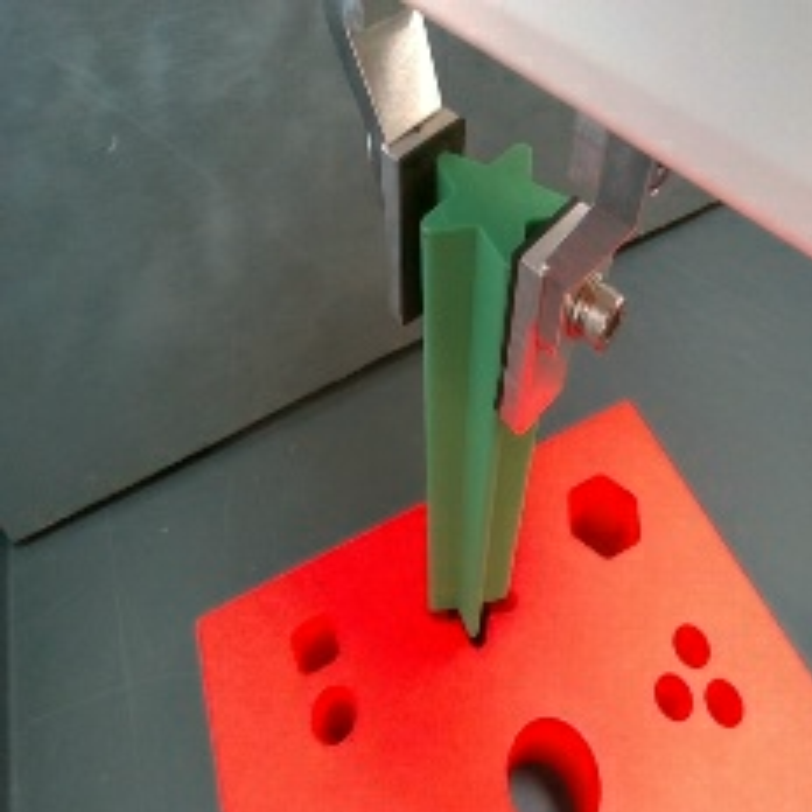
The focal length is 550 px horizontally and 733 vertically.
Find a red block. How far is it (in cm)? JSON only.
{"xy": [631, 659], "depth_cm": 23.0}
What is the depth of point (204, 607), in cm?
30.0
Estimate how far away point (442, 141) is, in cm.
13.3
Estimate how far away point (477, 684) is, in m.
0.227
